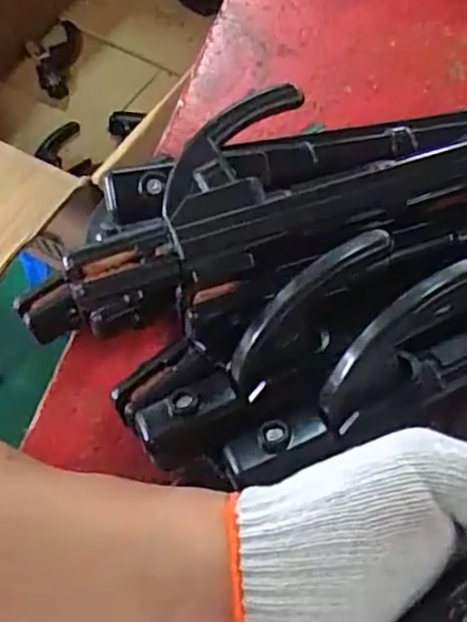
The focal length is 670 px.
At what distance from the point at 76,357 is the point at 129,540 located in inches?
5.39

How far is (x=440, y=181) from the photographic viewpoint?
29.3cm

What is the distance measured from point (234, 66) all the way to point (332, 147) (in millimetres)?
167

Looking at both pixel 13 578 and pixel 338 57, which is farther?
pixel 338 57

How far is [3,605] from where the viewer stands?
24.3 cm

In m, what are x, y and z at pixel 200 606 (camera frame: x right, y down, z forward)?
(-0.010, 0.096, 0.226)

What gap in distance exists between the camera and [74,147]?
806mm

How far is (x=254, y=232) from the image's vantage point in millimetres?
278

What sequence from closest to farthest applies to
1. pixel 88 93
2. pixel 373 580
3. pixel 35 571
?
pixel 373 580 → pixel 35 571 → pixel 88 93

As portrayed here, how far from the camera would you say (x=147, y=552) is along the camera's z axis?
0.237m

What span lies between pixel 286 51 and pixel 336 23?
0.143 feet

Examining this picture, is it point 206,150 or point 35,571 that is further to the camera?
point 206,150

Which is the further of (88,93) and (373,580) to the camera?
(88,93)

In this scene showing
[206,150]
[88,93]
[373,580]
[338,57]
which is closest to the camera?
[373,580]

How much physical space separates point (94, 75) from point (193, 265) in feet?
2.114

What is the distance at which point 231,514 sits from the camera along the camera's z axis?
235 mm

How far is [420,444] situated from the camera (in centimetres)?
21.9

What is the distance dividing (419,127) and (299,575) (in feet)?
0.710

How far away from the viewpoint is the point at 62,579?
23.8 cm

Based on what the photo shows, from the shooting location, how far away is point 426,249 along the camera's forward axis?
315mm

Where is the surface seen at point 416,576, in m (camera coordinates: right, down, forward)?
(0.057, 0.082, 0.209)

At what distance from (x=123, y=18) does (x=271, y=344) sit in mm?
746

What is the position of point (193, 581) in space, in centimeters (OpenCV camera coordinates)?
(-1.2, 8.9, 22.8)
